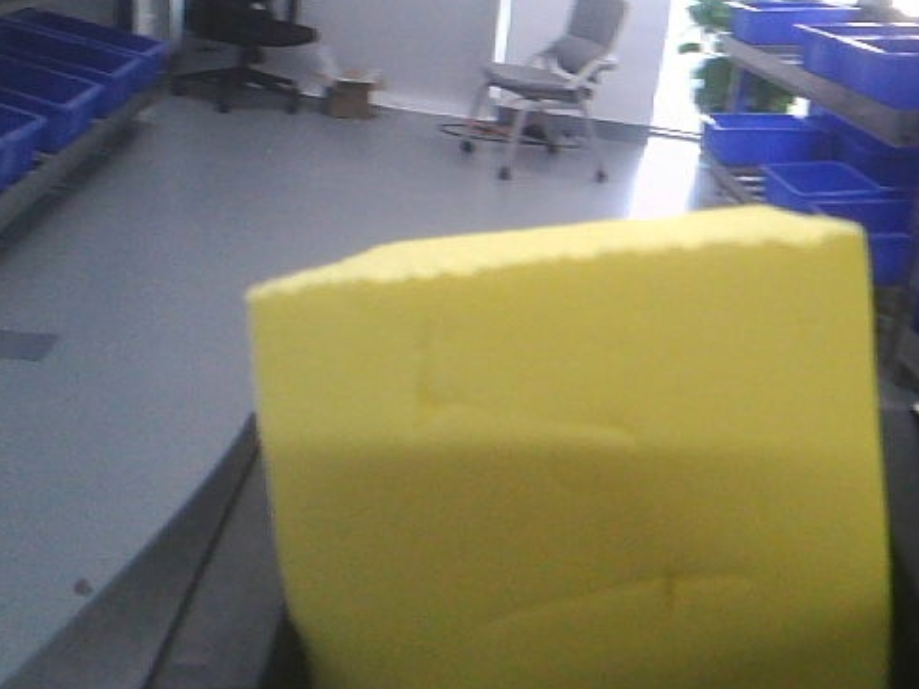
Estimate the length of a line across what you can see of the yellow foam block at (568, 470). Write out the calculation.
True size ≈ 5.1 cm
Endpoints: (269, 491), (880, 450)
Size in the image = sqrt((880 - 269)^2 + (491 - 450)^2) = 612 px
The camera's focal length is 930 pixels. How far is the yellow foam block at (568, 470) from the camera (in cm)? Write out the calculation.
Distance = focal length * true size / size in the image = 930 * 5.1 / 612 = 7.8 cm
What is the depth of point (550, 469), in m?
0.07
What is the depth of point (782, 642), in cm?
7.9
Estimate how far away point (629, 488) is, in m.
0.08
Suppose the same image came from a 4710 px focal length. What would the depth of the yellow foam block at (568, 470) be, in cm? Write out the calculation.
Distance = focal length * true size / size in the image = 4710 * 5.1 / 612 = 39.2 cm
